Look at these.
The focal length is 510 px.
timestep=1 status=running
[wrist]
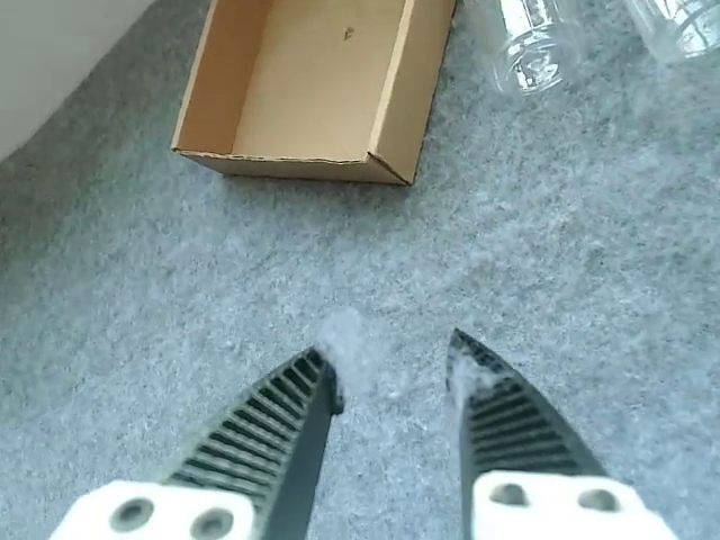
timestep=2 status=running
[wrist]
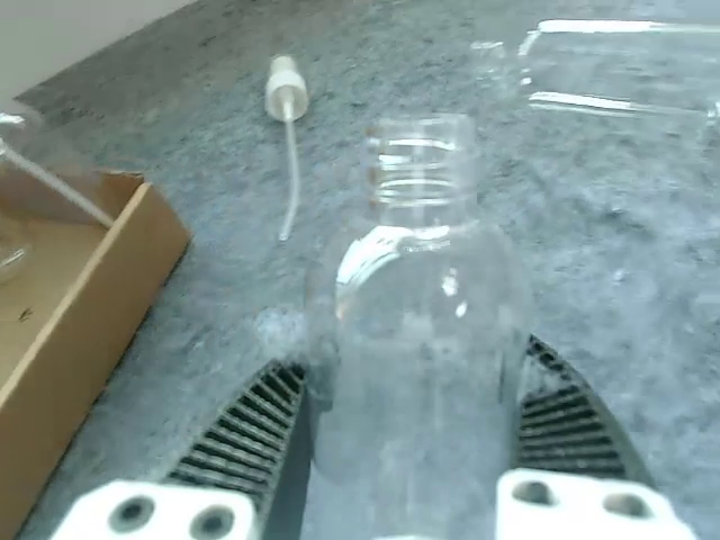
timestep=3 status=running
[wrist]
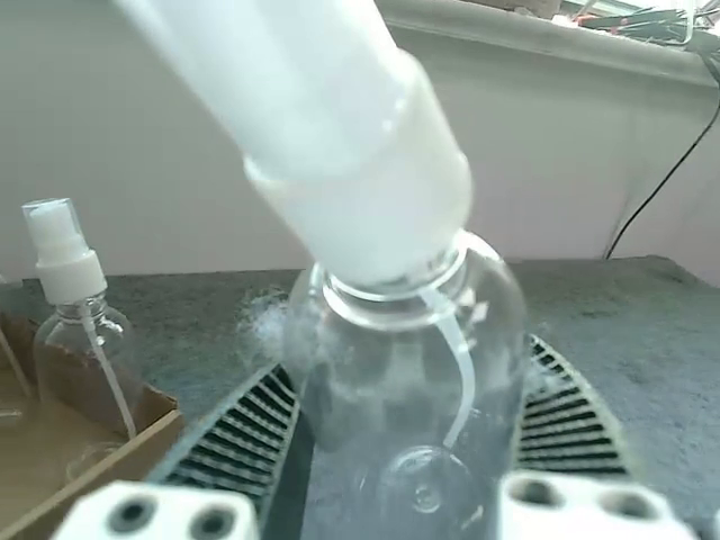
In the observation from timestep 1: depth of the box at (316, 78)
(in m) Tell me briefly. Estimated at 0.306 meters.
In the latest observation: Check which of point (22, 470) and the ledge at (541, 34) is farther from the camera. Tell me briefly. Probably the ledge at (541, 34).
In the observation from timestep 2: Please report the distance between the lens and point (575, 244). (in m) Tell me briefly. Estimated at 0.204 meters.
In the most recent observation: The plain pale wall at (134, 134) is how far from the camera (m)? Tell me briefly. Depth: 0.407 meters.
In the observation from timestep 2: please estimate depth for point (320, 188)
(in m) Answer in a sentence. That's 0.254 meters.
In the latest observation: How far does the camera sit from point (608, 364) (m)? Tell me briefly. Around 0.432 meters.
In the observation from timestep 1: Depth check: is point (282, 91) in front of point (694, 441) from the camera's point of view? no
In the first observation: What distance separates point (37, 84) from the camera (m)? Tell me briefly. About 0.485 meters.
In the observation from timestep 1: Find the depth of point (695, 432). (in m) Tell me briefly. Estimated at 0.175 meters.
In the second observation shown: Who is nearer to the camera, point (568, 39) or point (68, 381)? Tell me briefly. Point (68, 381).
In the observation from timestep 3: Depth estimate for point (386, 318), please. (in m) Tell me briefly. About 0.091 meters from the camera.
